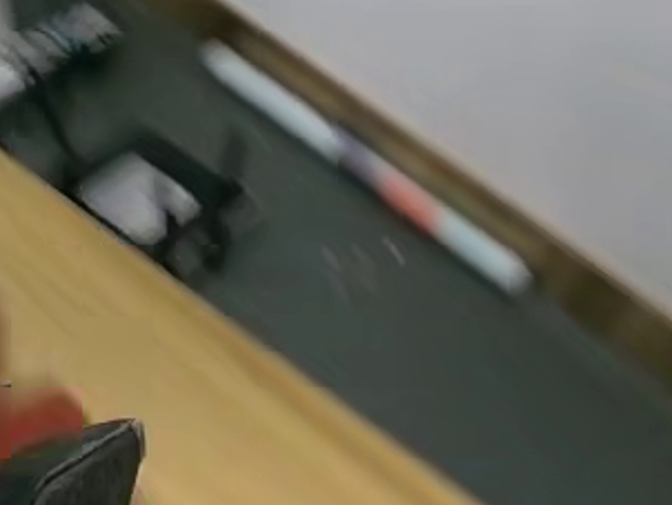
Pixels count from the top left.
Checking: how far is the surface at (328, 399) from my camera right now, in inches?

10.7 in

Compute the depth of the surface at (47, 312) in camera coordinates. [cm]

28.3 cm

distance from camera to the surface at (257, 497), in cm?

24.5 cm

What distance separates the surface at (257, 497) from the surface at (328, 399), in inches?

1.6 in

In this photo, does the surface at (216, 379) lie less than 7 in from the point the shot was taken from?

No

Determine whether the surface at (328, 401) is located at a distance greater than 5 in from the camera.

Yes

